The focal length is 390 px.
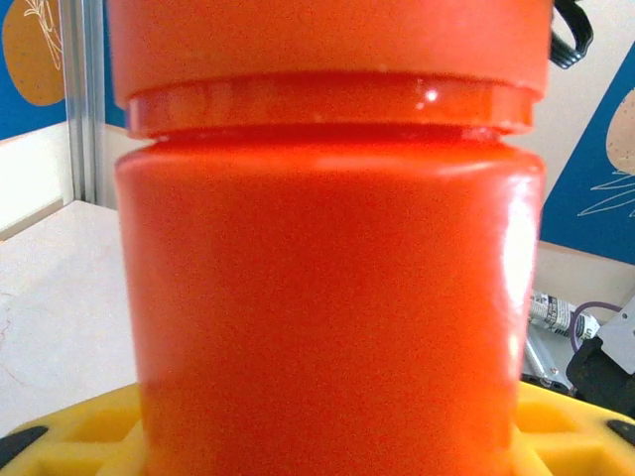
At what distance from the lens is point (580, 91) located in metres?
0.56

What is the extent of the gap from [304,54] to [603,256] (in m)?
0.80

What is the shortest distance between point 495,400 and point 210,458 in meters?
0.04

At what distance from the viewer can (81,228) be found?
0.60 metres

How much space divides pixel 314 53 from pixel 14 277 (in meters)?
0.58

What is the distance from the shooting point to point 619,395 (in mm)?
367

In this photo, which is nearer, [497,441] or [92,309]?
[497,441]

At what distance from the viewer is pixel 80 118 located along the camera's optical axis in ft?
2.07

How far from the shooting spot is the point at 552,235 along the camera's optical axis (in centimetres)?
66.3

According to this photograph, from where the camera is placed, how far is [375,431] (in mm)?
50

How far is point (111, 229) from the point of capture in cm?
61.5

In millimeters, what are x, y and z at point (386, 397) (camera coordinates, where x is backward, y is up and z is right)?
(-49, -20, 9)

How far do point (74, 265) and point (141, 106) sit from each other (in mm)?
566

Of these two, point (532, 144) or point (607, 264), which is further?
point (607, 264)

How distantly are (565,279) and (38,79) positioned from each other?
0.90m

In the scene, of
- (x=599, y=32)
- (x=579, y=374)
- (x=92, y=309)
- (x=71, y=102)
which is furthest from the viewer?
(x=71, y=102)

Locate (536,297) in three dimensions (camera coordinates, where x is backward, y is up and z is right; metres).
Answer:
(-0.660, -0.101, 0.372)

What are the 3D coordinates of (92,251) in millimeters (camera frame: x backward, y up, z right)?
(-558, -20, -324)

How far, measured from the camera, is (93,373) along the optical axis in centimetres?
39.2

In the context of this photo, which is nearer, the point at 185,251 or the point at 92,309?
the point at 185,251

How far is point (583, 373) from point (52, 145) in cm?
78.1

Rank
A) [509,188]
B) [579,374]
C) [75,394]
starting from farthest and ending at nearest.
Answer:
[579,374] → [75,394] → [509,188]

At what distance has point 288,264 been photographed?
4.6 centimetres
